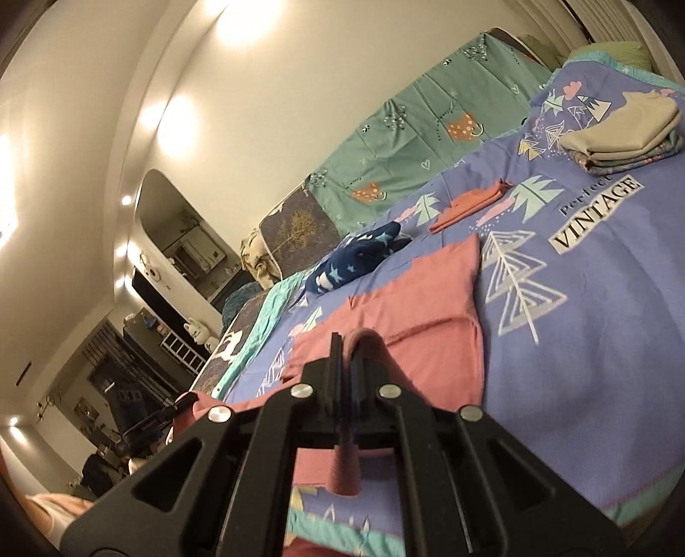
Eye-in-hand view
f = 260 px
Seen from the camera, of the pink garment located at (410, 300) and the spot at pixel (387, 182) the further one is the spot at pixel (387, 182).
The spot at pixel (378, 251) sits 68.6 cm from the camera.
The z-distance from the camera to the spot at pixel (344, 464) is 8.8 cm.
